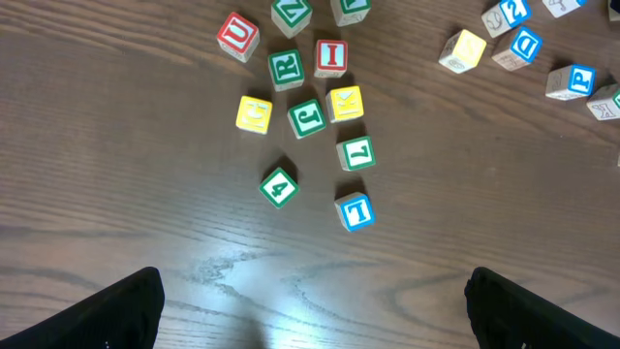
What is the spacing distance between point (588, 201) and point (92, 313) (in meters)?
0.507

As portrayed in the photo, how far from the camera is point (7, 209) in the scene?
30.9 cm

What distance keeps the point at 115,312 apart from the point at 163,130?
11.08 inches

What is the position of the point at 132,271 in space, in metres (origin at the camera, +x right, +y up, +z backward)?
(-0.188, -0.101, -0.326)

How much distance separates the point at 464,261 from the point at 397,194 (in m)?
0.117

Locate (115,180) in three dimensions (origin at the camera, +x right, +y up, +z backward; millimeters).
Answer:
(-201, -6, -320)

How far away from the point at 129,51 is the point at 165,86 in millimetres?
48

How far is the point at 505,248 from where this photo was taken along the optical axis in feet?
1.240

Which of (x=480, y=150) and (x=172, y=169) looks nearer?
(x=172, y=169)

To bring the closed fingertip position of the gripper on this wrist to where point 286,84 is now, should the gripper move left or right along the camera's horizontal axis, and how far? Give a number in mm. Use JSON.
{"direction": "left", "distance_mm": 25}

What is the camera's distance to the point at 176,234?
33.0 cm

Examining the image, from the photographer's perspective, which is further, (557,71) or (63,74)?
(557,71)

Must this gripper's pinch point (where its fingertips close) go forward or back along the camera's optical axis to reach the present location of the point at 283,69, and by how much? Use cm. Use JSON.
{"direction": "forward", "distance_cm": 21.0}

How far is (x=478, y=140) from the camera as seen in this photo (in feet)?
1.201

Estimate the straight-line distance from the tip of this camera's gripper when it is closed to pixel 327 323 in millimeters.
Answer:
293

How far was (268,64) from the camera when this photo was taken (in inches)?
12.19

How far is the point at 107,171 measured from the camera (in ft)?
1.044

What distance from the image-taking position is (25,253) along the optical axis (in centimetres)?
31.3

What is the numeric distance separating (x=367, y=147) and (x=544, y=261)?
0.906ft

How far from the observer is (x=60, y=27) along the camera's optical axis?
307 mm

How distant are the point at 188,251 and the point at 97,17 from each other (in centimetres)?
25.3

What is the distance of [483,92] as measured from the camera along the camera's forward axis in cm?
36.4

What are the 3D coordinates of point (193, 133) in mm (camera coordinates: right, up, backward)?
(-124, 43, -327)

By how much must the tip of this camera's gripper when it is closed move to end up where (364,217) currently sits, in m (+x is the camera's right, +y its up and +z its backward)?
(0.055, -0.010, -0.228)
